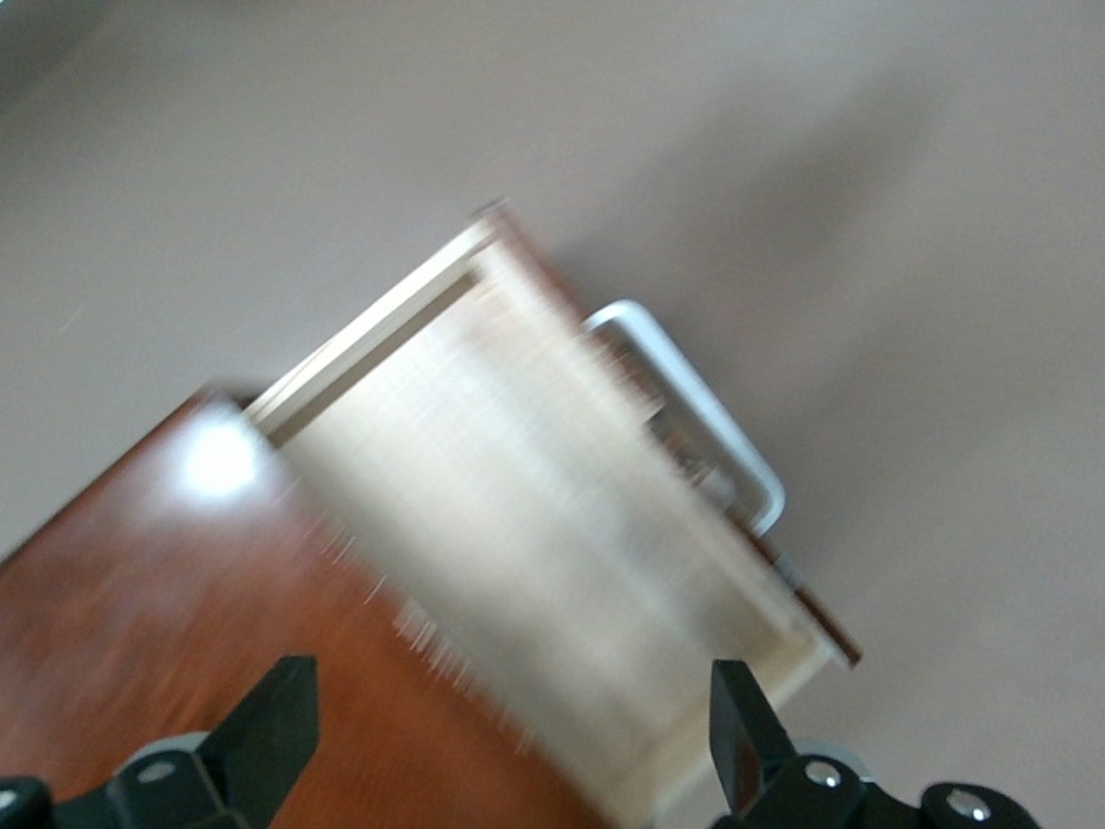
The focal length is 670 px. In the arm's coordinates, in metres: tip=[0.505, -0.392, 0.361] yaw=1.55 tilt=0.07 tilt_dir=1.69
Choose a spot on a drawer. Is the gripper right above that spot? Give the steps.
Drawer: at (555, 520)
Going straight down, the gripper lands at: (513, 492)
Error right in the picture ≈ 0.025 m
Error up in the picture ≈ -0.018 m
Picture right, in the arm's axes = (cos(yaw), sin(yaw)) = (cos(1.55), sin(1.55)) = (0.021, 1.000)
Picture up, in the arm's axes = (-sin(yaw), cos(yaw)) = (-1.000, 0.021)
Move = error right × picture right + error up × picture up = 0.025 × (0.021, 1.000) + (-0.018) × (-1.000, 0.021) = (0.019, 0.025) m
Target = tip + move = (0.505, -0.392) + (0.019, 0.025) = (0.524, -0.367) m
Distance to move = √(0.019² + 0.025²) = 0.031 m
Lined up (within 0.02 m)? 0.031 ≥ 0.02, so no
